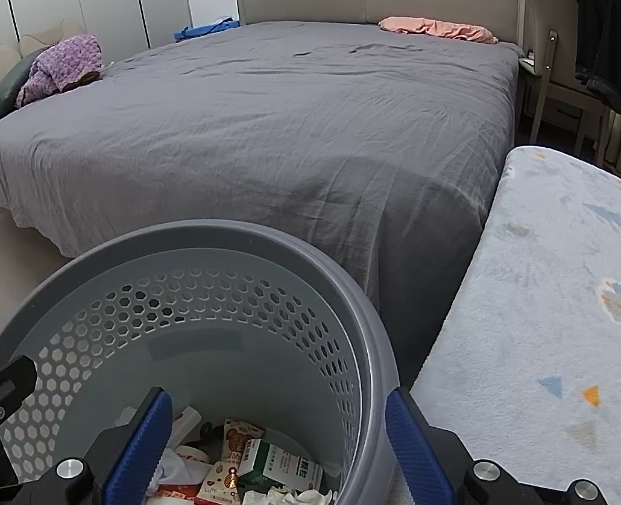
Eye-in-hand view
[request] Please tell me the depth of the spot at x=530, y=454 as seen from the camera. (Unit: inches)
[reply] Looks like 5.4 inches.
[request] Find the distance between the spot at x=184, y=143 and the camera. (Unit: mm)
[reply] That's 385 millimeters.
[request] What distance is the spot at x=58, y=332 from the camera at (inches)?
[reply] Around 9.0 inches.
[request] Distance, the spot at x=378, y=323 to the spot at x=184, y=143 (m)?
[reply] 0.314 meters
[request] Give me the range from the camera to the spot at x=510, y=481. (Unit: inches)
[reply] Somewhere near 2.5 inches.
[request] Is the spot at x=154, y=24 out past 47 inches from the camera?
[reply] yes
